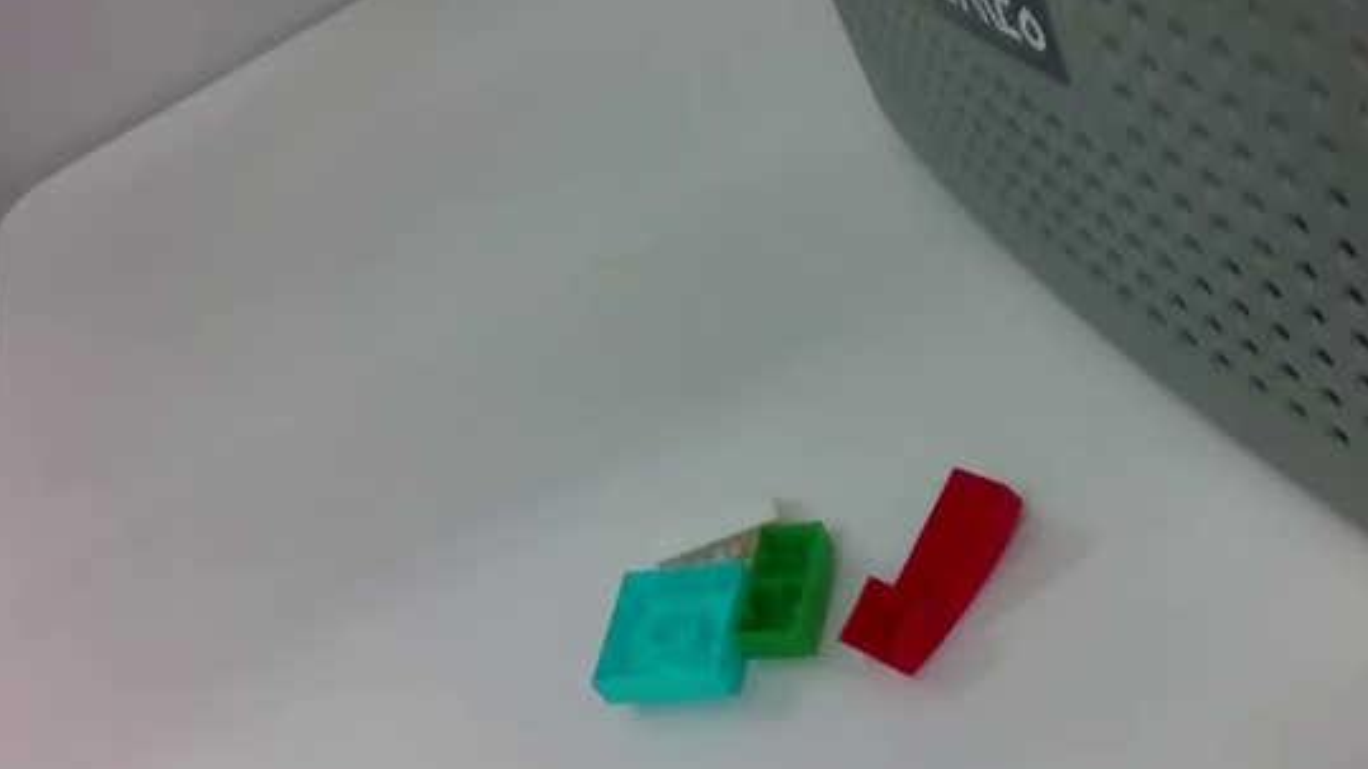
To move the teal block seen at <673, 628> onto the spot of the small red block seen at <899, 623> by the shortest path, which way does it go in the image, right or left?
right
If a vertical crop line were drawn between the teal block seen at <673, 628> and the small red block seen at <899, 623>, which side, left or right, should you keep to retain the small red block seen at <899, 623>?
right
